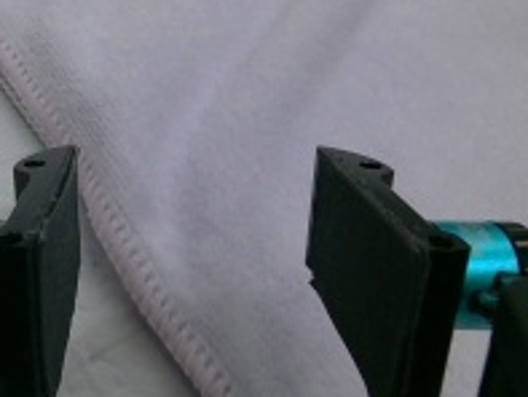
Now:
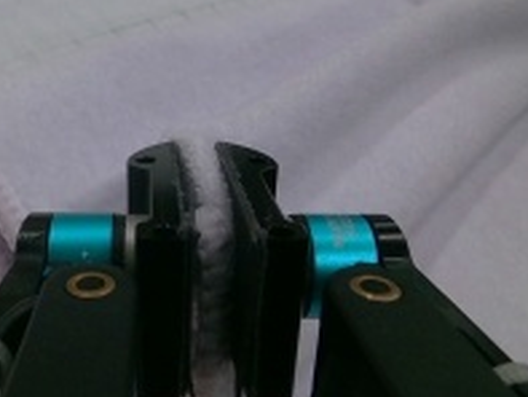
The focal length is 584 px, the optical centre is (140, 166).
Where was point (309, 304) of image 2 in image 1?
on the gripper
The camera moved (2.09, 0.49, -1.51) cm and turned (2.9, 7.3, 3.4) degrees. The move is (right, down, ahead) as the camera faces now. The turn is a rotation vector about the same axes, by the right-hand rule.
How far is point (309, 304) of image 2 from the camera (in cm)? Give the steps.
In image 1: it moves with the camera, so can't triangulate
Depth by eye: about 8.2 cm
